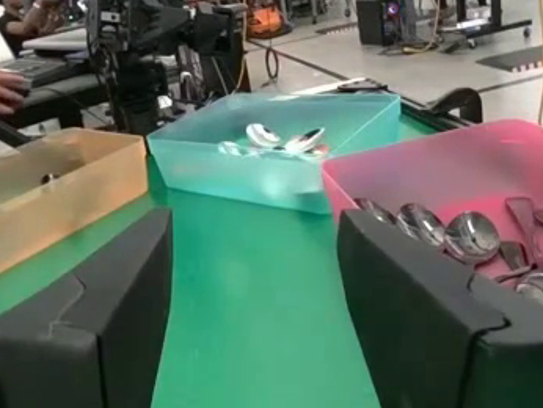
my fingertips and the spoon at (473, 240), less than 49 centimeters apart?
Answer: yep
